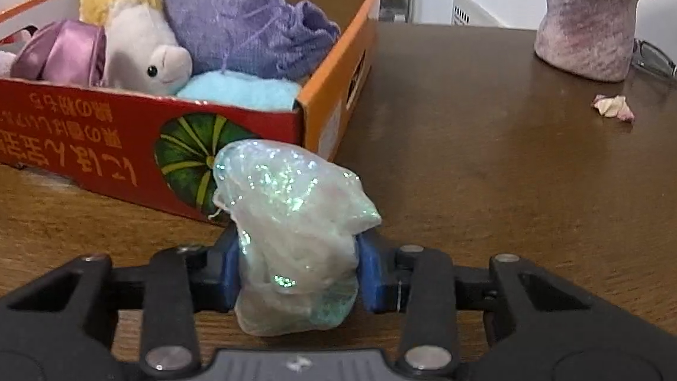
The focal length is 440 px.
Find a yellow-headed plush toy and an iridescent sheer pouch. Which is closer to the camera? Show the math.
Yellow-headed plush toy: pixel (139, 41), depth ≈ 25.1 cm
Iridescent sheer pouch: pixel (293, 218), depth ≈ 11.6 cm
Depths: 11.6 < 25.1
Closer: iridescent sheer pouch
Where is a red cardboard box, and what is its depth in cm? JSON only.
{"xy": [74, 135], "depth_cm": 20.3}
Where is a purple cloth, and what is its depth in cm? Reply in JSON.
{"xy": [240, 29], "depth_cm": 28.2}
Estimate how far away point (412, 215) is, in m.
0.21
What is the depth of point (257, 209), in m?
0.12
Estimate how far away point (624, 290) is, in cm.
15.6
